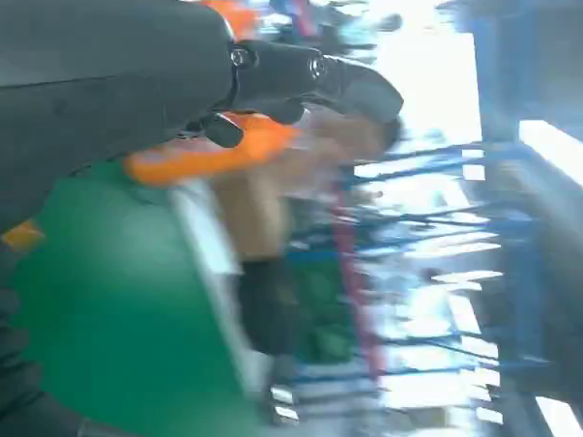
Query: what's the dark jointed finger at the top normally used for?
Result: It's normally used for gripping and handling objects.
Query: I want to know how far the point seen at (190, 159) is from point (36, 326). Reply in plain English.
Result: About 29.9 centimeters.
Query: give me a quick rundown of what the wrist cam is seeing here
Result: The view is tilted sideways and heavily motion-blurred, with a dark gripper finger across the upper left. There's a big green surface at lower left, bright orange and tan shapes near the middle, and blue rack-like framing on the right. Bright white light washes out parts of the background.
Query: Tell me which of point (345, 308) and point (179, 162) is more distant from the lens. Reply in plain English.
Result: Point (345, 308) is further away.
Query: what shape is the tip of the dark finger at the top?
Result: It's rounded, like a blunt fingertip.
